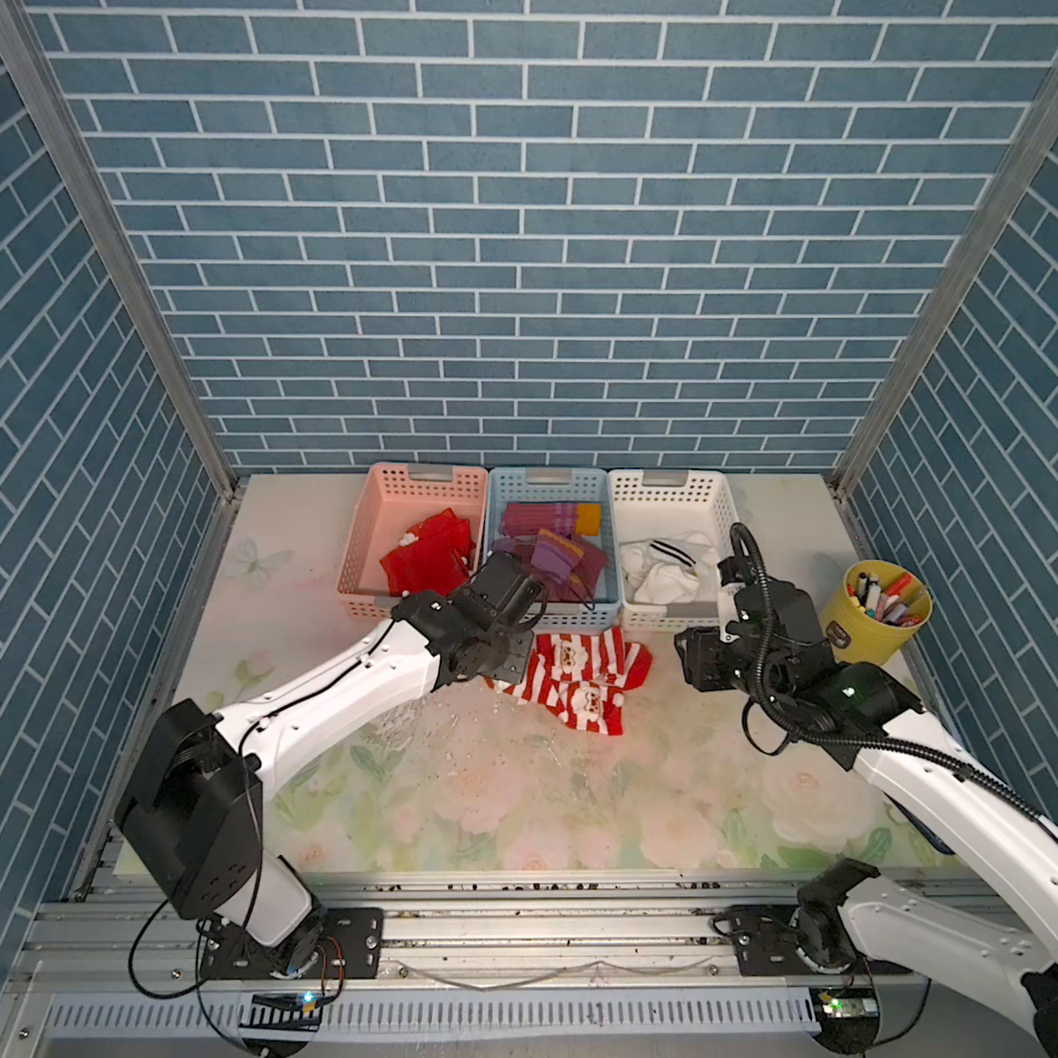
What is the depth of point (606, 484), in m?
1.122
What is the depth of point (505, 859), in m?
0.816
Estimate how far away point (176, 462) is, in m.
1.103
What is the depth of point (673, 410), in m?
1.141
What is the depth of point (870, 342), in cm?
104.6
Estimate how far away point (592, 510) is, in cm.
114.0
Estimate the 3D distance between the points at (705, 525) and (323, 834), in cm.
79.4
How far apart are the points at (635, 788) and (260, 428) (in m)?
0.876
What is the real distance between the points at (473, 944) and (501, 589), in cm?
45.1
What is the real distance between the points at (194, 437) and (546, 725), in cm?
79.5
